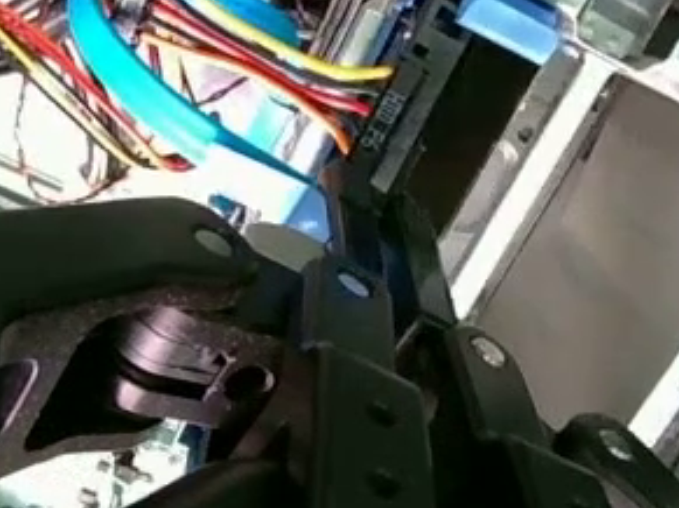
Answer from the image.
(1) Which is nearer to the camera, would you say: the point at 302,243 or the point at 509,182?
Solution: the point at 302,243
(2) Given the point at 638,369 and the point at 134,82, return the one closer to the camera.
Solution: the point at 134,82
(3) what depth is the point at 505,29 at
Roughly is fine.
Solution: 16 cm
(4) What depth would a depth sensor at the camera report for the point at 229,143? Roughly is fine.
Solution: 15 cm
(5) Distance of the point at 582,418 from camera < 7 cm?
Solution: no
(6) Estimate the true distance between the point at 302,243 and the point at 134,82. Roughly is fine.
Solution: 4 cm
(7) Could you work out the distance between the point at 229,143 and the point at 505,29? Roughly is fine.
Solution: 5 cm
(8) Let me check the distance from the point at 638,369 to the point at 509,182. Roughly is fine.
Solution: 8 cm
